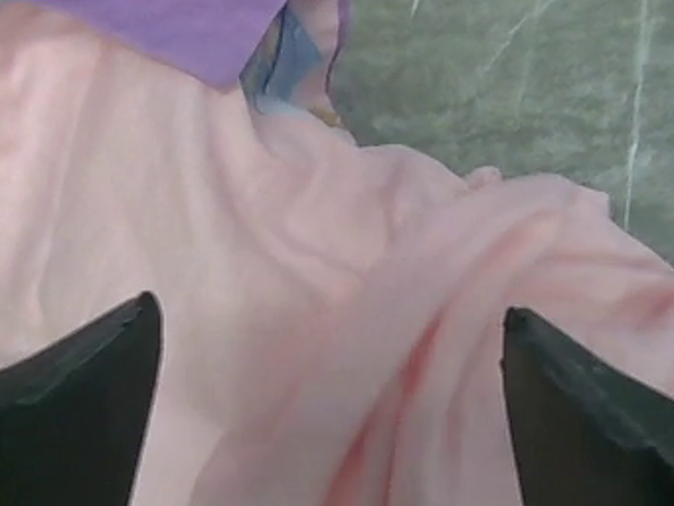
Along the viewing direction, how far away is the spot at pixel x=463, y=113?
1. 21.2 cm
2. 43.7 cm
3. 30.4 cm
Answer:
2.
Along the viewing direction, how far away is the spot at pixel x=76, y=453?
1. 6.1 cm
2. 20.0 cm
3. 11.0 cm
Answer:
3.
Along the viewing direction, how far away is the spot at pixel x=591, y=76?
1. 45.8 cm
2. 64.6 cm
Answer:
1.
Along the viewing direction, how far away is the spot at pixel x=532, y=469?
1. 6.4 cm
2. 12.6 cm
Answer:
2.
